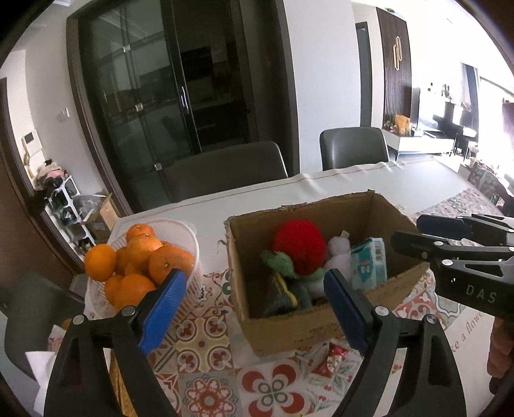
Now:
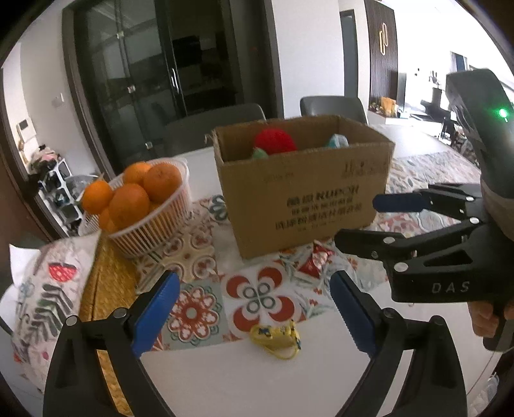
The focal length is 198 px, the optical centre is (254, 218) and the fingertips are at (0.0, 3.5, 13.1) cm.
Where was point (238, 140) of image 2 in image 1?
[256, 231]
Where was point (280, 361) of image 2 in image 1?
out of view
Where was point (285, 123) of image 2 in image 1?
[312, 208]
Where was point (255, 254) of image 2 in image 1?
[271, 354]
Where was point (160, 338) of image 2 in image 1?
[180, 414]
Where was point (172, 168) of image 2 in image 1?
[180, 258]
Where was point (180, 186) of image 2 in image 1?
[190, 274]
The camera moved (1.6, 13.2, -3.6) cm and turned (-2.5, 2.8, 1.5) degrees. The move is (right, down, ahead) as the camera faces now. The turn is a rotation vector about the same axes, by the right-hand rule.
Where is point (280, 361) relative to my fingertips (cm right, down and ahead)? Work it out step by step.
Same point in image 1: out of view, so can't triangulate
Estimated depth ~ 17.6 cm
Right of the camera ~ 2.9 cm
Down from the camera ~ 16.0 cm
From the fingertips = (right, down, depth) - fingertips = (2.9, 16.0, 17.6) - (0.0, 3.5, 13.1) = (2.9, 12.5, 4.5) cm
Would closing now pinch that exact spot? no
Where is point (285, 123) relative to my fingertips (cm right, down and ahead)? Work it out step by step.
Same point in image 1: (312, 208)
Lens distortion: too large to triangulate
Estimated depth ~ 30.1 cm
Right of the camera ~ 5.2 cm
Down from the camera ~ -15.8 cm
From the fingertips = (right, down, depth) - fingertips = (5.2, -15.8, 30.1) - (0.0, 3.5, 13.1) = (5.2, -19.3, 17.0) cm
Would closing now pinch that exact spot? no
